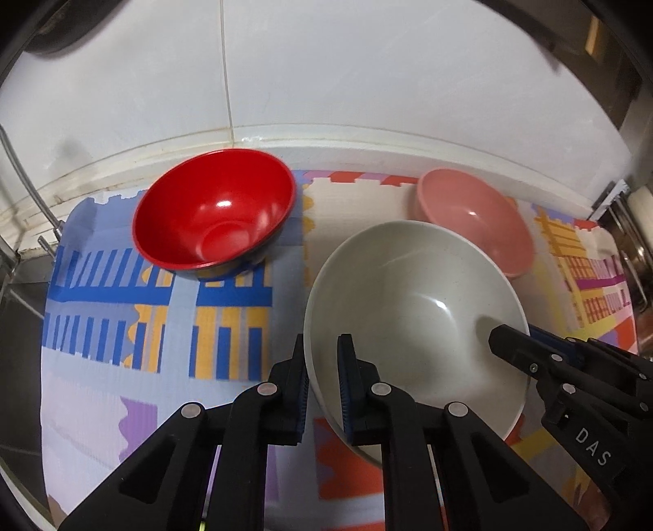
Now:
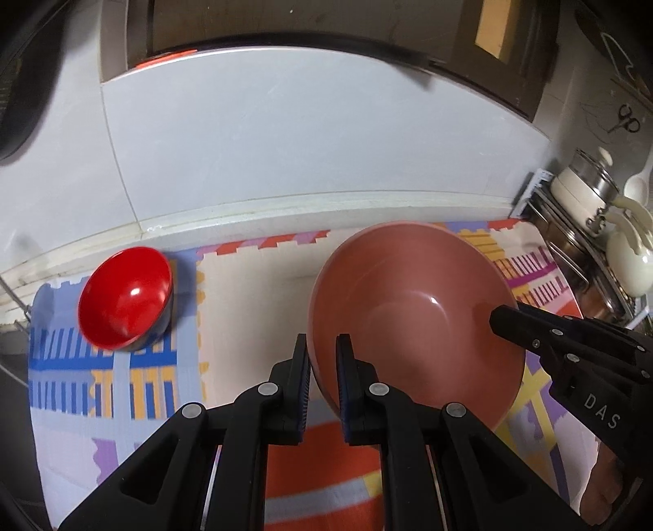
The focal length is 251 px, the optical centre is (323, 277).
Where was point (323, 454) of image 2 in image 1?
hidden
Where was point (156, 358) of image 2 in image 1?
[241, 295]
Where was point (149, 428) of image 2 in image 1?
[217, 392]
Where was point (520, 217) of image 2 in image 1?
[598, 223]
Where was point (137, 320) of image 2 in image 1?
[221, 240]
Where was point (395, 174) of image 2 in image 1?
[515, 145]
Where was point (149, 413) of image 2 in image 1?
[220, 370]
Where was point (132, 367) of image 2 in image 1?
[199, 303]
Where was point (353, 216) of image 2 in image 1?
[473, 175]
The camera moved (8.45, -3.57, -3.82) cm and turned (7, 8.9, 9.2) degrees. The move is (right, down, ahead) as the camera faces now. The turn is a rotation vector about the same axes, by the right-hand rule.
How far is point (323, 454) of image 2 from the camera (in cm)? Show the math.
Match in image 1: hidden, so can't triangulate
Depth by eye ≈ 17.4 cm
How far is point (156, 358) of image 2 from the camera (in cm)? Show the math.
Match in image 1: (241, 295)
Lens distortion: too large to triangulate
Depth by eye ≈ 20.3 cm
